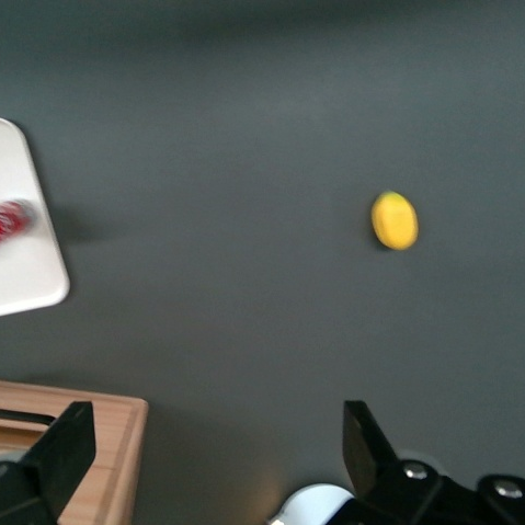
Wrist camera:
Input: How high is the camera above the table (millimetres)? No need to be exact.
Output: Approximately 621 mm
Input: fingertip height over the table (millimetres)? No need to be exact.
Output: Approximately 481 mm
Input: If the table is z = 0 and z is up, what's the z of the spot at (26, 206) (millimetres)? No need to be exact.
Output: Approximately 0 mm
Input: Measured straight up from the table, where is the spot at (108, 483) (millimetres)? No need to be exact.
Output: Approximately 195 mm
